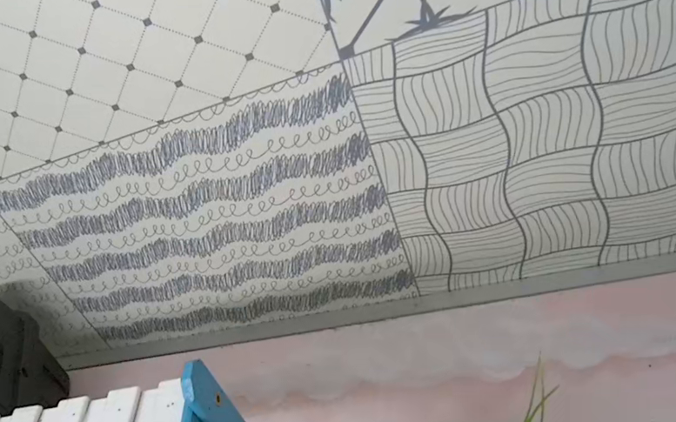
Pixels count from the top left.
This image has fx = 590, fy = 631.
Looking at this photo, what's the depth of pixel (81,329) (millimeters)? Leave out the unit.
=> 717
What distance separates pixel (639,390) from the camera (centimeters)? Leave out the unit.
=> 50.8
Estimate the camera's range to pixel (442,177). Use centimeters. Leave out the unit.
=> 55.7
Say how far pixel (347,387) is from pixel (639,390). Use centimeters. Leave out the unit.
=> 23.7
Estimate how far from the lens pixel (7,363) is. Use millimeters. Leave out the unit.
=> 557
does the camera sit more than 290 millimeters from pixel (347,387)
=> yep
